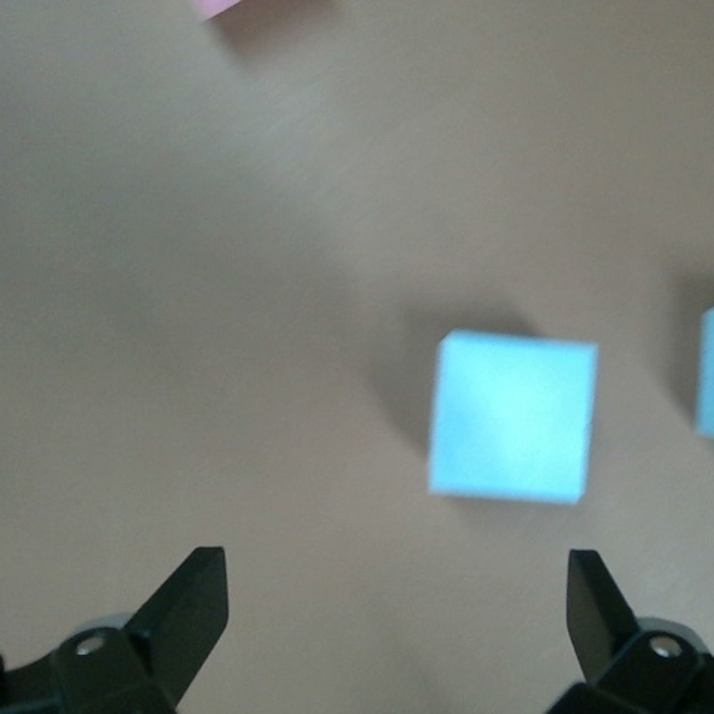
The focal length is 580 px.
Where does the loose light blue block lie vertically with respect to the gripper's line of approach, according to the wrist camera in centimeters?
About 3.6cm up.

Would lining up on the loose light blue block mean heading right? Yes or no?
yes

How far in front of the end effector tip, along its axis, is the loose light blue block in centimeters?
Something like 6.5cm.

